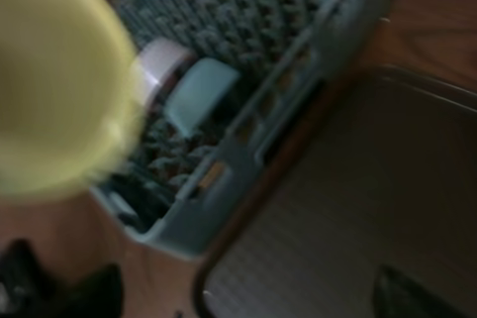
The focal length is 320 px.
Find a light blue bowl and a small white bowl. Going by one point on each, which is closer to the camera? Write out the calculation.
Light blue bowl: pixel (200, 91), depth ≈ 39.2 cm
Small white bowl: pixel (163, 57), depth ≈ 45.2 cm
Comparison: 39.2 < 45.2
Closer to the camera: light blue bowl
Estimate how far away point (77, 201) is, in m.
0.576
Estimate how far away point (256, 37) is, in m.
0.528
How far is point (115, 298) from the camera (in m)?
0.091
